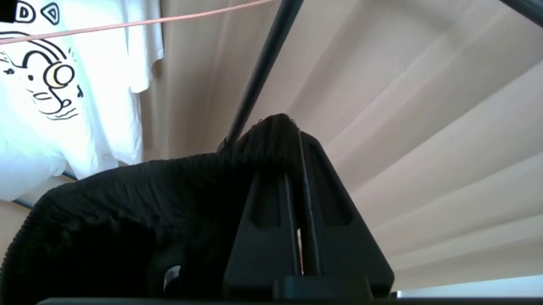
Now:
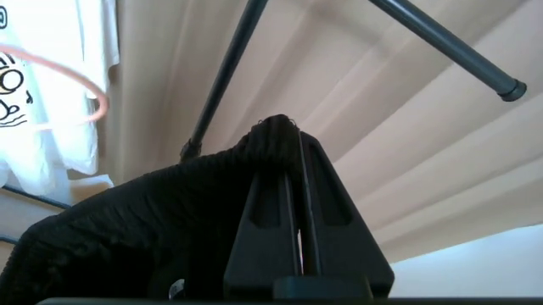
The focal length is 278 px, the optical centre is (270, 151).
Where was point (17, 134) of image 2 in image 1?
[70, 126]
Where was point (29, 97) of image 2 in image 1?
[80, 91]
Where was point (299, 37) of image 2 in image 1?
[352, 26]
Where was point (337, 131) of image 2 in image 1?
[391, 133]
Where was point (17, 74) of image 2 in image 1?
[69, 70]
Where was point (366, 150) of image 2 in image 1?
[425, 155]
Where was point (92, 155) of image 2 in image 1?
[137, 148]
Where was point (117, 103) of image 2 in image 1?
[162, 98]
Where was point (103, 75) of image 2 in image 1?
[146, 69]
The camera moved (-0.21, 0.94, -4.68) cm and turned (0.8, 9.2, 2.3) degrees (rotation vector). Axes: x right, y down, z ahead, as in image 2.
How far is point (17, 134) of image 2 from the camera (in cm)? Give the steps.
Same point in image 1: (70, 126)
Lens distortion: too large to triangulate
Depth by eye ≈ 57.2 cm
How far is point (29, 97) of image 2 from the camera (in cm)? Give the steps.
Same point in image 1: (80, 91)
Lens distortion: too large to triangulate
Depth by eye ≈ 53.8 cm
